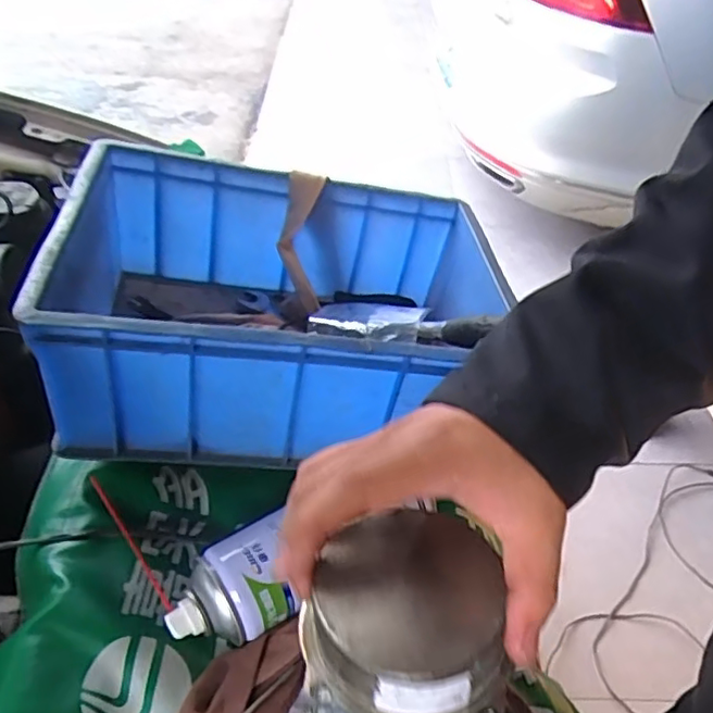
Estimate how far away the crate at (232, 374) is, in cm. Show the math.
Edge pixels: (24, 283), (465, 359)
Physical size ≈ 37.2 cm
Size in pixels = √((465 − 24)² + (359 − 283)²) = 448 px
Focal length ≈ 650 px
Distance from the camera = focal length × physical size ÷ size in pixels = 650 × 37.2 ÷ 448 = 54.0 cm
